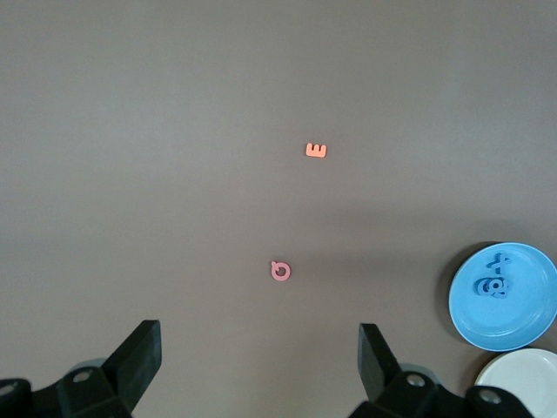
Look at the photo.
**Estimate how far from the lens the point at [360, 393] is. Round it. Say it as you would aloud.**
sixty-three centimetres

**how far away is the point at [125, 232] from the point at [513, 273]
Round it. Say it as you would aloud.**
sixty-nine centimetres

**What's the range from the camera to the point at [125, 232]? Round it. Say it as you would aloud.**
fifty-eight centimetres

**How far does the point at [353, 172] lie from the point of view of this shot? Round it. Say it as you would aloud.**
fifty-seven centimetres

